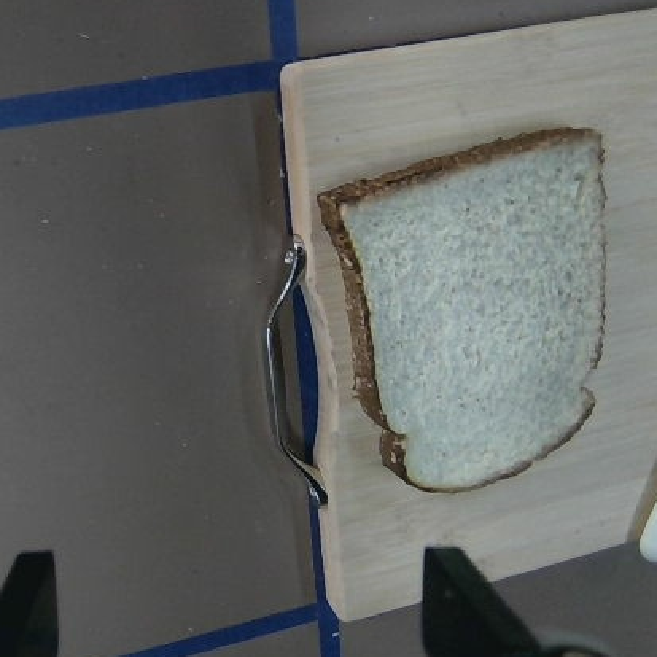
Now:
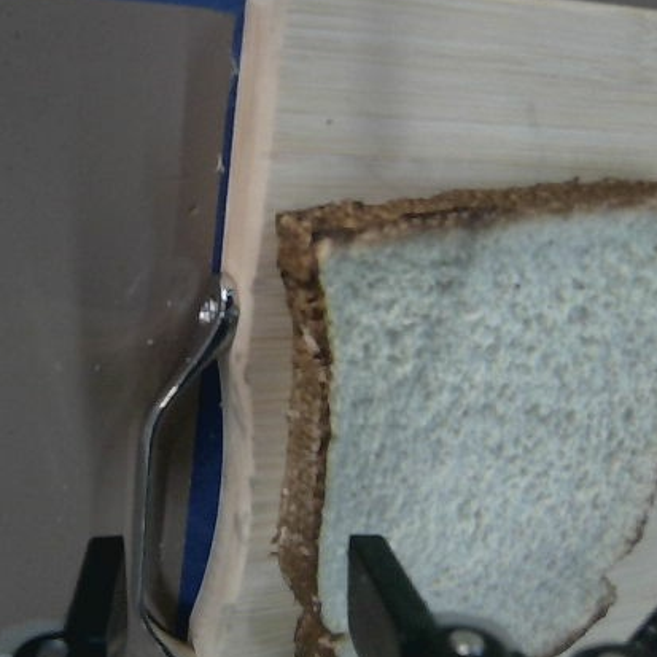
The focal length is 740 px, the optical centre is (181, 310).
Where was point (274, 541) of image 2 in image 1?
[353, 388]
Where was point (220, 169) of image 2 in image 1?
[282, 175]
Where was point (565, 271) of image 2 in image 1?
[497, 195]
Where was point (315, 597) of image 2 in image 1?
[381, 411]
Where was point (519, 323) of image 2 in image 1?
[474, 231]
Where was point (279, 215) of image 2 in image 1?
[318, 196]
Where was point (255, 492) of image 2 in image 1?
[336, 359]
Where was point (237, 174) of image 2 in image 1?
[291, 177]
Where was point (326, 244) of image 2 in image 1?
[344, 206]
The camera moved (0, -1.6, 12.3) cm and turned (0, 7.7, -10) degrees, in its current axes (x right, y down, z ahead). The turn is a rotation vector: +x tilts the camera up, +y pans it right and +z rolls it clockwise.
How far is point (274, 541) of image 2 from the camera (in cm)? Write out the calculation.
In image 1: (353, 388)
Lens distortion: small
Without the rotation = (353, 388) rotated by (0, -7.7, 10) degrees = (236, 406)
Shift in y = 406 − 541 = -135 px
Pixels from centre = 406 − 310 = 96 px
Depth = (focal length × move down − pixels from centre × move ahead) / shift = (740 × (-1.6) − 96 × 12.3) / (-135) = (-1184 − 1180.8) / (-135) = -2364.8 / (-135) = 17.5 cm
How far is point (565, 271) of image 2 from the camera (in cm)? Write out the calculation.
In image 1: (497, 195)
Lens distortion: small
Without the rotation = (497, 195) rotated by (0, -7.7, 10) degrees = (400, 246)
Shift in x = 400 − 565 = -165 px
Pixels from centre = 400 − 181 = 219 px
Depth = (focal length × move right − pixels from centre × move ahead) / shift = (740 × 0 − 219 × 12.3) / (-165) = (0 − 2693.7) / (-165) = -2693.7 / (-165) = 16.3 cm
